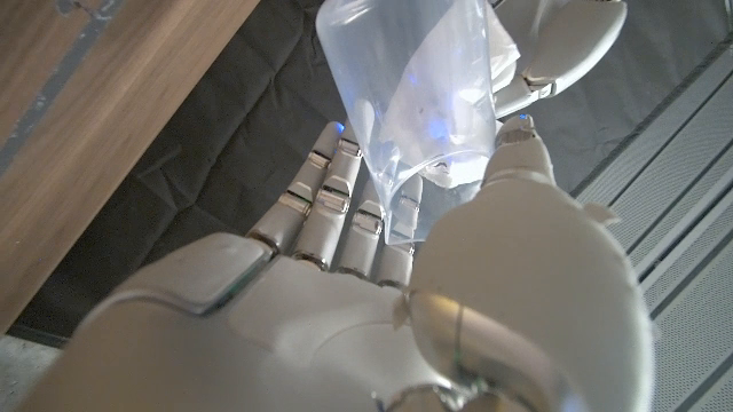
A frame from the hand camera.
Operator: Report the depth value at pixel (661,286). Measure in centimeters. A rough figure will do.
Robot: 94 centimeters.
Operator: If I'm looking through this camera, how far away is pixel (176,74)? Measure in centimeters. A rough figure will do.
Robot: 35 centimeters.
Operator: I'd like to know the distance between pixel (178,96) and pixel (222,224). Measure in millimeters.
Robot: 234 millimeters.
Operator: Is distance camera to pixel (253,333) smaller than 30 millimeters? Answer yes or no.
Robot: No.
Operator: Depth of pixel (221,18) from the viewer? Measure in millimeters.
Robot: 348 millimeters.
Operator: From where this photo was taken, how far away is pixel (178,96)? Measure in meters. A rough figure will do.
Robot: 0.40 meters.
